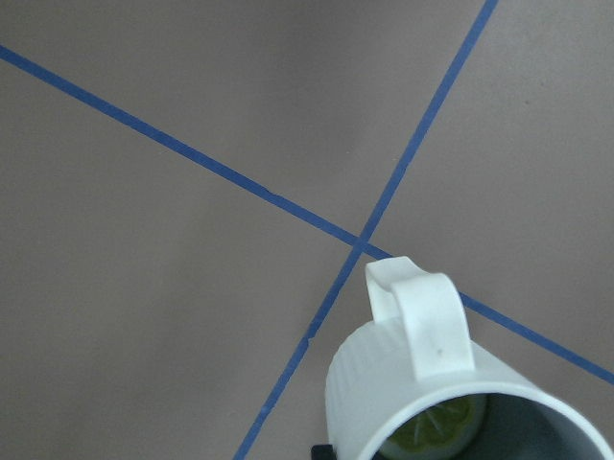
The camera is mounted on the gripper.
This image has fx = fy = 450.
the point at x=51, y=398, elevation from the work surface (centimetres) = 0
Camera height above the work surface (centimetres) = 41
